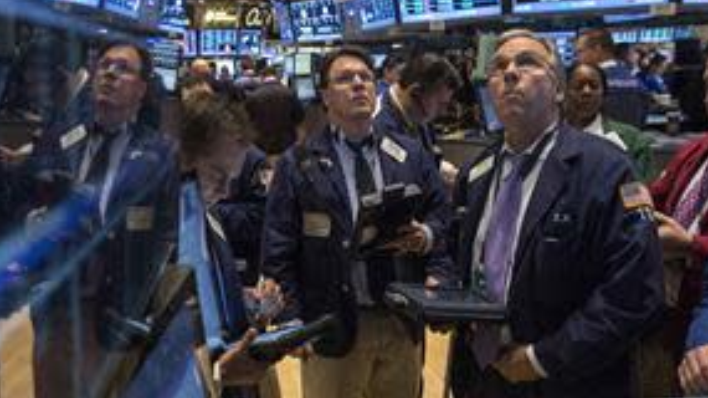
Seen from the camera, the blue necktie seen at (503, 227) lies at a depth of 2.6 m.
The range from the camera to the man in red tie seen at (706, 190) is 2.9 m.
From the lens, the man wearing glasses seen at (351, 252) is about 2.9 m away.
